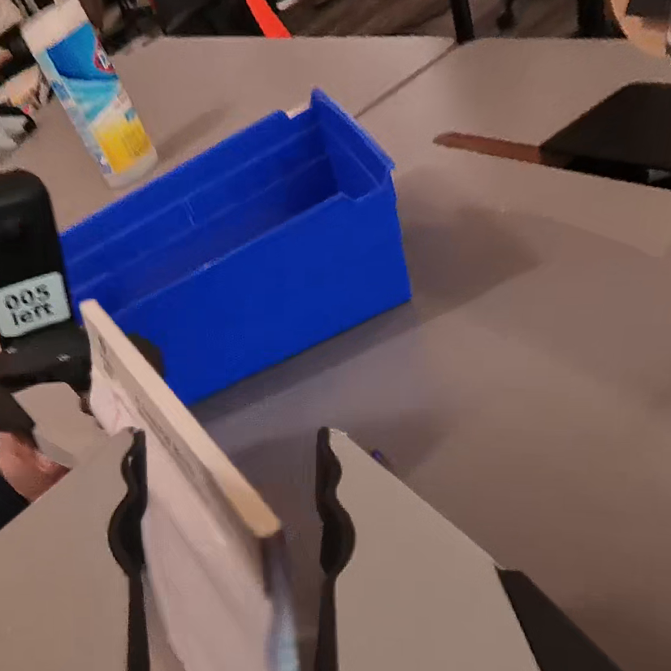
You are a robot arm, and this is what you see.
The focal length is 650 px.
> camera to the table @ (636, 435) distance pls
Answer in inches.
About 14.1 inches.
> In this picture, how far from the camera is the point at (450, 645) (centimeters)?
About 7.7 centimeters.
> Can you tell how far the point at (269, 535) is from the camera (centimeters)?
About 13.2 centimeters.
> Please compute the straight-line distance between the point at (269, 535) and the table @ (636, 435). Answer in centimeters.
About 28.0 centimeters.
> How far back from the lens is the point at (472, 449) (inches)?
About 15.1 inches.
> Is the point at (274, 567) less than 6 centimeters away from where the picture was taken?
No.
